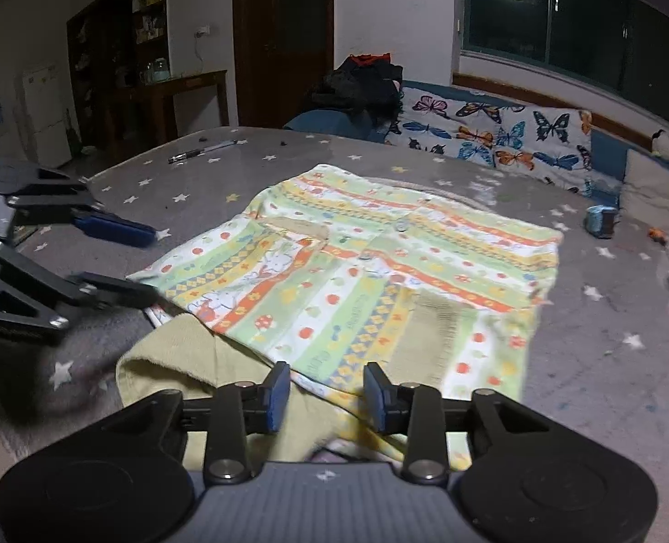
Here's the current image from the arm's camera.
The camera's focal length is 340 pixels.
shallower of the spot at pixel x=182, y=64 and the shirt at x=371, y=273:
shirt at x=371, y=273
the spot at pixel x=338, y=327 z distance from camera (meters):
0.2
the spot at pixel x=237, y=79 depth estimate (meters):
2.4
measured depth of the spot at pixel x=155, y=21 (meters):
2.4
the spot at pixel x=421, y=226 camera distance (meters):
0.4
camera-to-spot at pixel x=63, y=118 distance (meters):
3.1
range to the spot at pixel x=386, y=218 (meters):
0.4
distance between the spot at pixel x=421, y=226 and the spot at pixel x=182, y=64 (meters):
3.2
